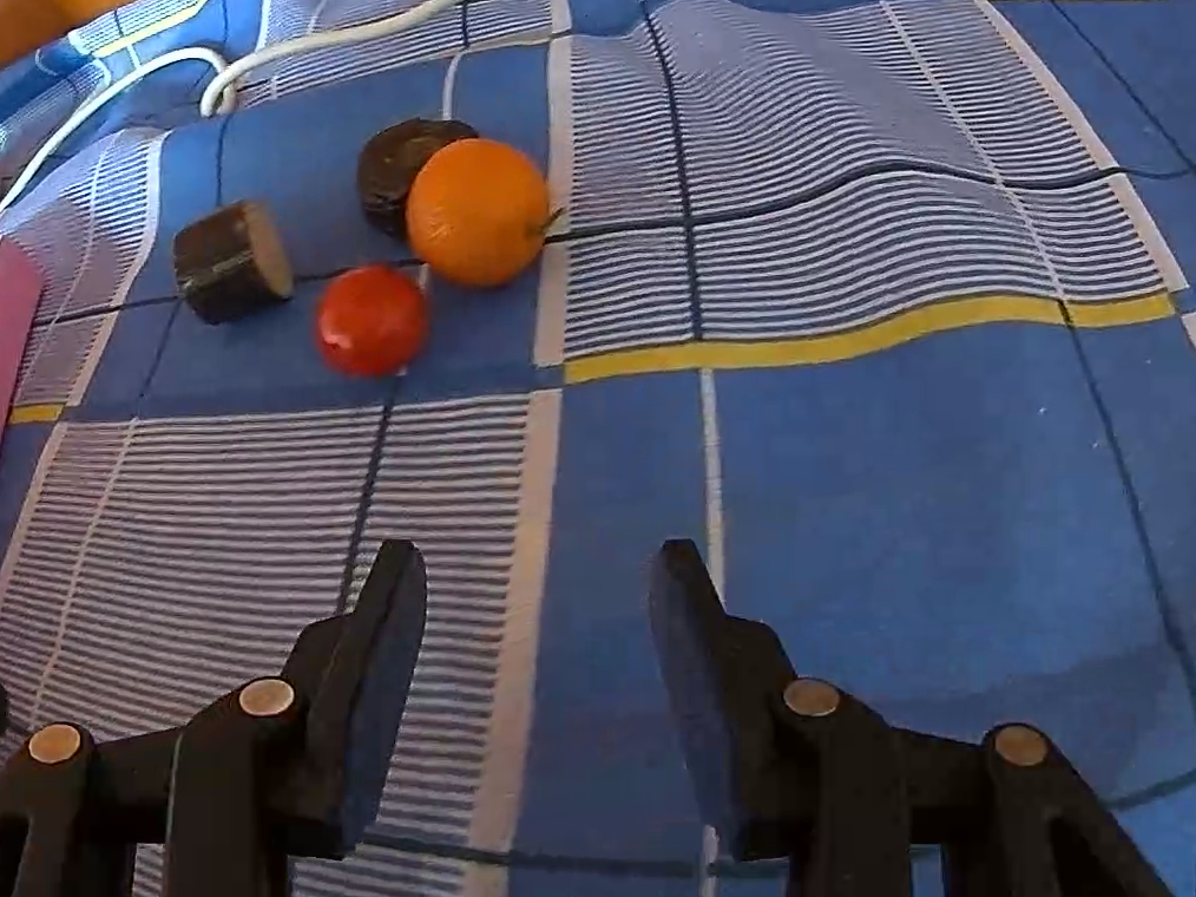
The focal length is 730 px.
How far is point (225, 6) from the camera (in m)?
0.37
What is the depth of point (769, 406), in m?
0.15
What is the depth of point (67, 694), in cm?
14.8
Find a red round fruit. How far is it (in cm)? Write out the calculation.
Position in the image: (372, 321)
Edge pixels: (316, 321), (427, 321)
Apparent size = 427 − 316 = 111 px
Real size ≈ 2.8 cm
Distance from the camera = focal length × real size / apparent size = 730 × 2.8 / 111 = 18.4 cm
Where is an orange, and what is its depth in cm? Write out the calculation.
Position in the image: (477, 198)
Edge pixels: (459, 283), (496, 141)
Apparent size = √((496 − 459)² + (283 − 141)²) = 147 px
Real size ≈ 3.8 cm
Distance from the camera = focal length × real size / apparent size = 730 × 3.8 / 147 = 18.9 cm
